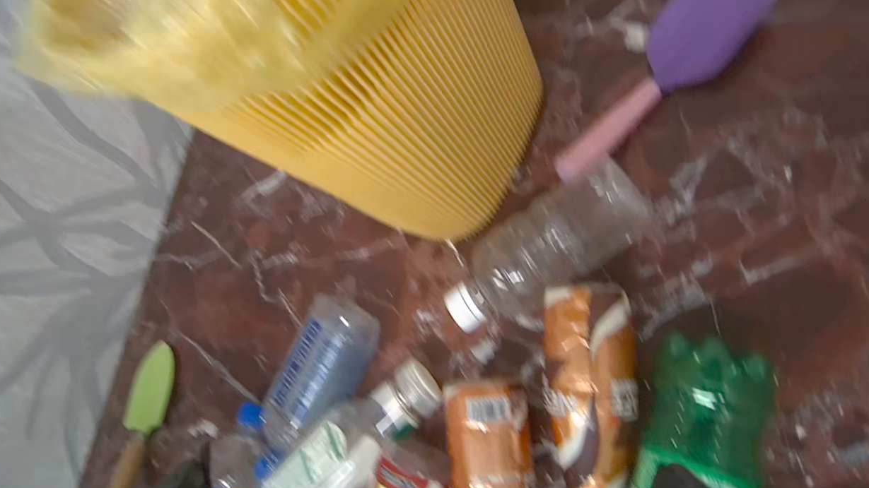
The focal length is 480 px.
Query: If you kept only the pixel columns with index below width / 2, would the green bottle at (713,389) still be visible?
Result: no
Query: Should a planner that only sees the left half of the picture be able to grasp the purple shovel at (718,6)?
Result: no
